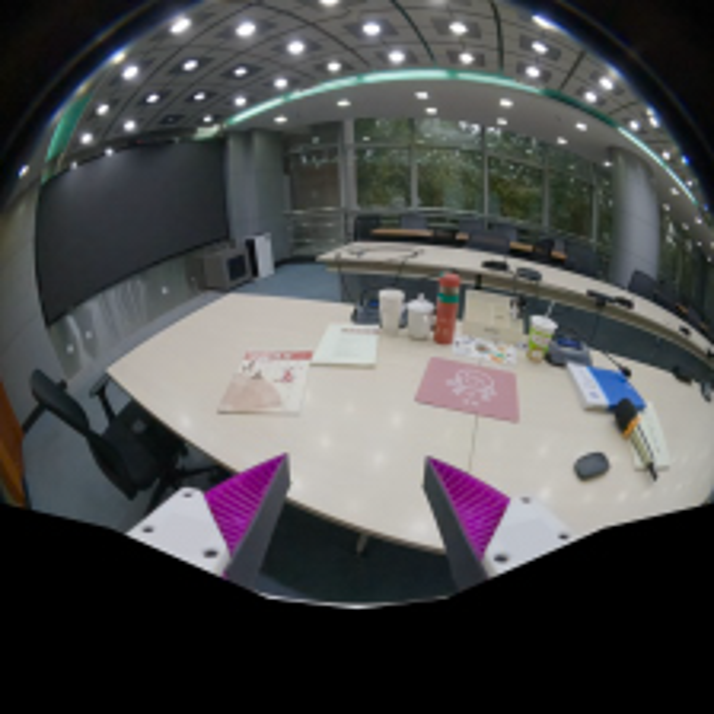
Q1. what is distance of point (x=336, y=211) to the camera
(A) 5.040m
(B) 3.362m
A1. A

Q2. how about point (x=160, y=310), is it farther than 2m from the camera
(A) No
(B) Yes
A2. B

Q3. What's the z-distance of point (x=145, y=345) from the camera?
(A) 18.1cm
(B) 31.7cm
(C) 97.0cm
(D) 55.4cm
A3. C

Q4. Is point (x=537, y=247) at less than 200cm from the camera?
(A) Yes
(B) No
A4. B

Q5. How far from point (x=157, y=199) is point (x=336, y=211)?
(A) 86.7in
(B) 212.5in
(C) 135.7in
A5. C

